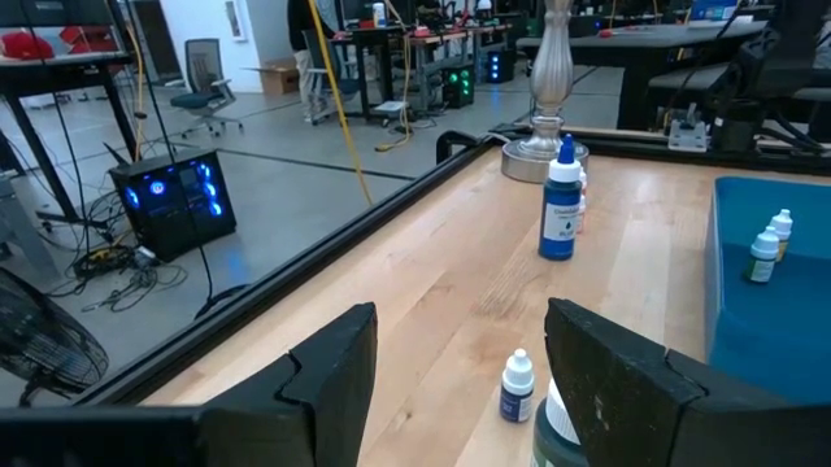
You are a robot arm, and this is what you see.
Query: After rotating the image a quarter turn to the left, would the tiny bottle at pixel (x=781, y=222) sit above or below the blue-labelled bottle at pixel (x=561, y=200)?
Result: above
Query: If a photographer sorted just the small bottle at pixel (x=517, y=375) and the tiny bottle at pixel (x=781, y=222) into near and far layers, would the small bottle at pixel (x=517, y=375) go in the background or the foreground?
Result: the foreground
Query: If the arm is centered on the tiny bottle at pixel (x=781, y=222) and needs to be centered on the small bottle at pixel (x=517, y=375), does it move left or right in the camera view?
Result: left
Query: Suppose the image is cut in two down the middle and only the right piece is saved. Is the blue-labelled bottle at pixel (x=561, y=200) in the saved piece?
Result: yes
Query: Treating the picture as a map oriented with north at the top, which is further south: the small bottle at pixel (x=517, y=375) or the blue-labelled bottle at pixel (x=561, y=200)?
Result: the small bottle
